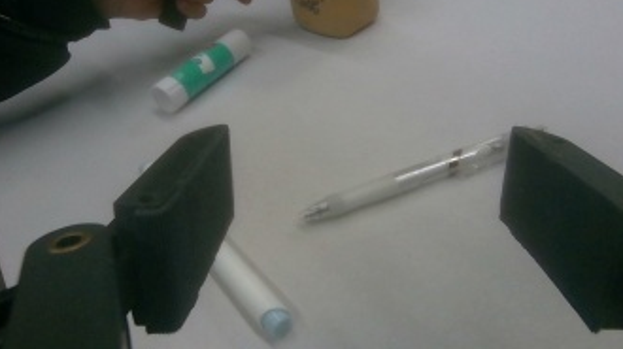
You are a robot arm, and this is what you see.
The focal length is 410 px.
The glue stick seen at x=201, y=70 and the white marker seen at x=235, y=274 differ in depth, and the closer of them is the white marker.
